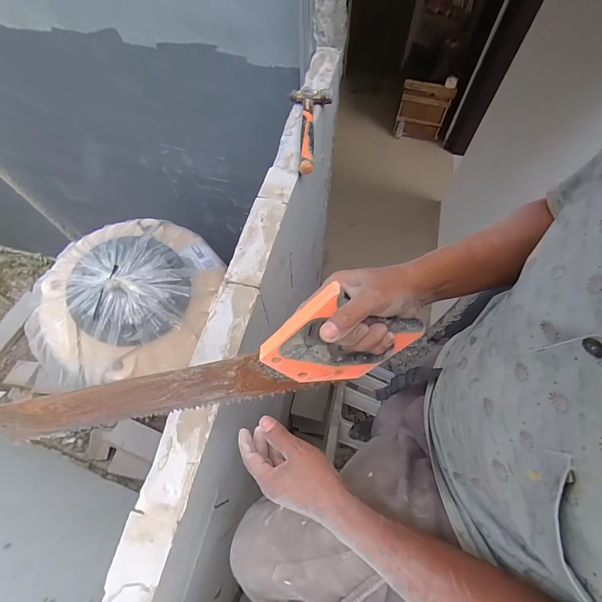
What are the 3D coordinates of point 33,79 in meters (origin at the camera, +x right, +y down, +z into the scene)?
(-1.085, -0.902, 1.367)

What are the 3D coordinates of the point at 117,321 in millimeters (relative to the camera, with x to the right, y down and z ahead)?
(-677, 73, 1261)

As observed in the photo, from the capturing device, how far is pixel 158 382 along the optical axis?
39.1cm

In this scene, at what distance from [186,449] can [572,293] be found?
53.3 cm

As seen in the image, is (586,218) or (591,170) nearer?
(586,218)

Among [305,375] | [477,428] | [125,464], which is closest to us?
[477,428]

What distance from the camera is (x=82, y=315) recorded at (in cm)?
124.4

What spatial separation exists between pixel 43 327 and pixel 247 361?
1.33 metres

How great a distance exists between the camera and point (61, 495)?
155.8 cm

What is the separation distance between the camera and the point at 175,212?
78.50 inches

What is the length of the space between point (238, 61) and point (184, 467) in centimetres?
115.5

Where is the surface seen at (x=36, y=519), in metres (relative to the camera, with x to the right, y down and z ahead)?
(-0.988, 0.812, 1.310)

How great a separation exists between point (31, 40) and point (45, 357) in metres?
1.15

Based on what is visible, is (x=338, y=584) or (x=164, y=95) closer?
(x=338, y=584)

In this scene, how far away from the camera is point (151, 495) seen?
51.0 cm

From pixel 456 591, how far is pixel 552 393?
0.669 feet

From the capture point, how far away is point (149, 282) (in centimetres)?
128.4

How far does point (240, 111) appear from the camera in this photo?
130.2 cm

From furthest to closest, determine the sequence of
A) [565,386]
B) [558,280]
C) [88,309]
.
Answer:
[88,309] > [558,280] > [565,386]

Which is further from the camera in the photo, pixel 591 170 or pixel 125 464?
pixel 125 464

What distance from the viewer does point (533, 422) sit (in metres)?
0.24

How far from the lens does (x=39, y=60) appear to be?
1.27 metres

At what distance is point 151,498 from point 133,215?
2.03 meters
